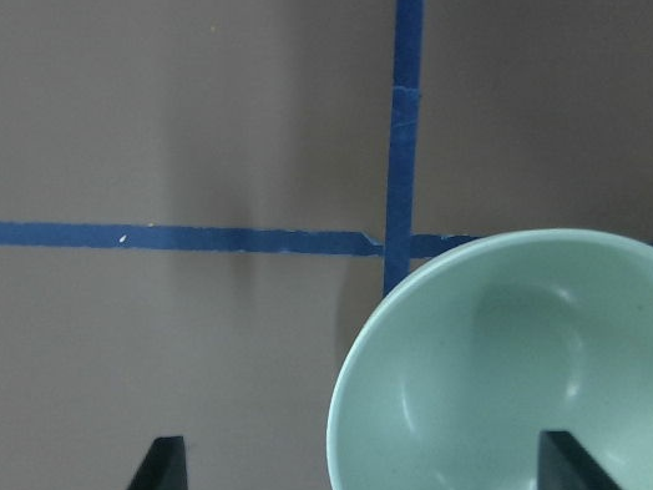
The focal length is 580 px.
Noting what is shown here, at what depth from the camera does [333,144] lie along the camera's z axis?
0.22m

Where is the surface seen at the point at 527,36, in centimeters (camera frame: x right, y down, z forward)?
(7.2, -7.5, 20.8)

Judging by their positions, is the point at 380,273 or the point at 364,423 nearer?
the point at 364,423

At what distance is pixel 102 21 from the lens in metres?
0.21

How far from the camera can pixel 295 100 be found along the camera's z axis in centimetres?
21.3

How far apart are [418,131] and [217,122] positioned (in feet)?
0.25

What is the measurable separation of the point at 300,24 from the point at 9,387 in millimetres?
187

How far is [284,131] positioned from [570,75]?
0.11m

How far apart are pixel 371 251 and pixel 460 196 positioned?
3.9cm

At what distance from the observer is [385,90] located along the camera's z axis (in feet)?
0.70

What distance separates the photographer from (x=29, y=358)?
23.4 cm

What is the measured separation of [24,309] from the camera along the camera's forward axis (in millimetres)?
230

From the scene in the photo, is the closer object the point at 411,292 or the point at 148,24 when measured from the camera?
the point at 411,292

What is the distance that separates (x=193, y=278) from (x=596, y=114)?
164 millimetres

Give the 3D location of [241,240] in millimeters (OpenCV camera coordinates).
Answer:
(-33, -2, 224)

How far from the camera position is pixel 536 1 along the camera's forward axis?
0.20 m

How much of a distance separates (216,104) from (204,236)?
0.05 meters

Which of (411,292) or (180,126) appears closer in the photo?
(411,292)

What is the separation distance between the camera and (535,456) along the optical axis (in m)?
0.23

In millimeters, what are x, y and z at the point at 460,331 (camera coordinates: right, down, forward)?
(50, 32, 217)

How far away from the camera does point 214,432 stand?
0.24m
